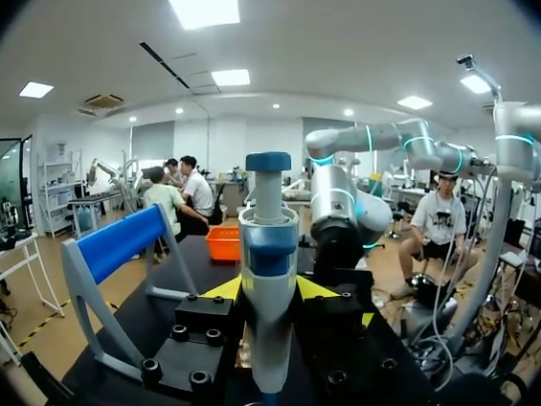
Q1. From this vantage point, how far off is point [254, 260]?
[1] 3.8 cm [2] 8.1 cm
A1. [2] 8.1 cm

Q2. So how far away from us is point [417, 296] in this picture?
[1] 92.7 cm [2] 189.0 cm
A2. [1] 92.7 cm

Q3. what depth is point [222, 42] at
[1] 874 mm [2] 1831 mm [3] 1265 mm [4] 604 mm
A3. [2] 1831 mm

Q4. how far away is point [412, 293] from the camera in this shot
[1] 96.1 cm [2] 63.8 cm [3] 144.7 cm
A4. [3] 144.7 cm

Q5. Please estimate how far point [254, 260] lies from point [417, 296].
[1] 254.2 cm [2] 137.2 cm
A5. [2] 137.2 cm

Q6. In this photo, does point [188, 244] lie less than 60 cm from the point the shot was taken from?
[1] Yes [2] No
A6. [2] No

